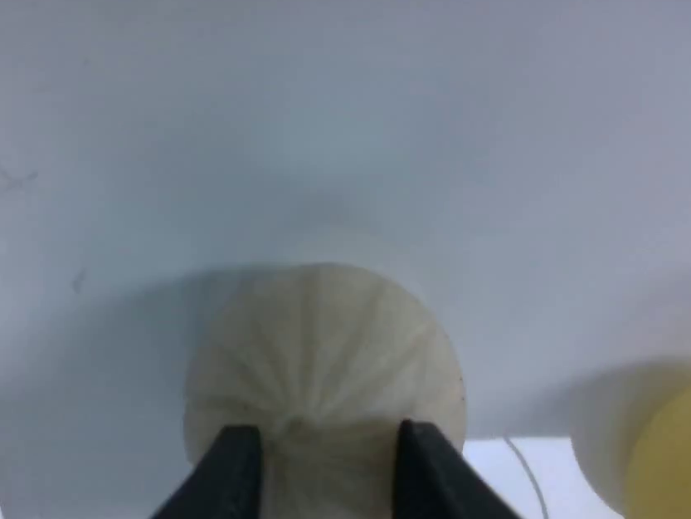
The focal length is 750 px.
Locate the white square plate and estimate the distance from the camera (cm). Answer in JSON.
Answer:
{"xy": [257, 100], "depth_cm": 13.9}

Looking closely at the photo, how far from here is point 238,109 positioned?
13.9 cm

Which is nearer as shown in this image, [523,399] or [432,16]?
[432,16]

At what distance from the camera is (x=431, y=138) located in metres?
0.144

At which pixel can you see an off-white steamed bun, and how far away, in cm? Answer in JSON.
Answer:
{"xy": [324, 358], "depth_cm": 11.1}

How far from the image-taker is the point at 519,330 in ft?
0.517

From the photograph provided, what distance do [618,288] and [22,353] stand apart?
0.122 metres

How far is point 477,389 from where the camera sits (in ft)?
0.526

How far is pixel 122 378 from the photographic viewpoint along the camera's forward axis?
0.153 meters

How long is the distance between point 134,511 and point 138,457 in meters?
0.013

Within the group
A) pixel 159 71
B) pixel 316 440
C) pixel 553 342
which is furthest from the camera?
pixel 553 342

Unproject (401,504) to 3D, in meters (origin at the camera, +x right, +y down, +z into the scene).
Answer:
(0.008, 0.035, 0.108)

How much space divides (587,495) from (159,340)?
0.100 meters

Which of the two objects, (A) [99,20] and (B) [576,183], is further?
(B) [576,183]

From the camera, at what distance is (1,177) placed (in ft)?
0.447

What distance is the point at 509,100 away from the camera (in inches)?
5.65

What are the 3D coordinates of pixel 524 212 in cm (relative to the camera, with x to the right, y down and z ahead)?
(3.5, -0.9, 15.0)

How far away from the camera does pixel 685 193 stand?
0.152 m

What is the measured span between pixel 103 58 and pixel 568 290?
10.0 cm
